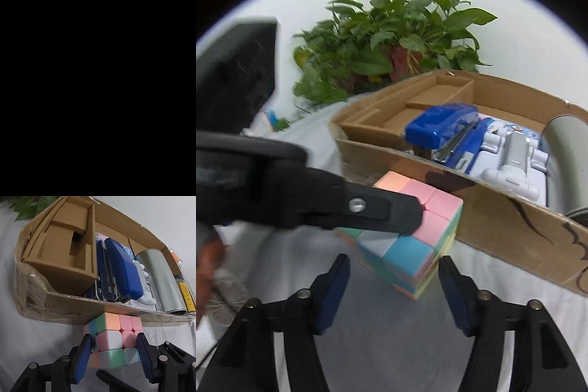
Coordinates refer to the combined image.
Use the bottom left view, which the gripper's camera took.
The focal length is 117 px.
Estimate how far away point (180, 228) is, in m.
0.564
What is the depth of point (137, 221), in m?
0.534
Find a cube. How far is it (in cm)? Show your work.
Position in the image: (114, 339)
Edge pixels: (96, 341), (122, 338)
Size in pixels = √((122 − 96)² + (341 − 338)²) = 26 px
Physical size ≈ 2.6 cm
Distance from the camera = focal length × physical size ÷ size in pixels = 117 × 2.6 ÷ 26 = 11.7 cm
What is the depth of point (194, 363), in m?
0.064
